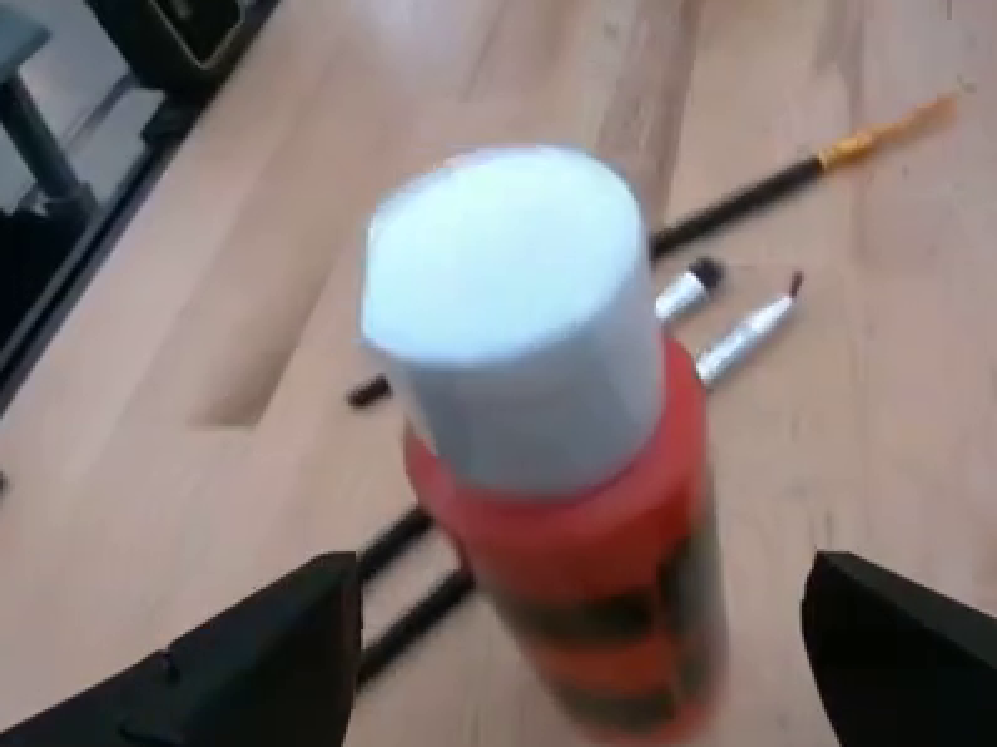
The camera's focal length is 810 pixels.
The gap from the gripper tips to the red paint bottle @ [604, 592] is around 15mm.
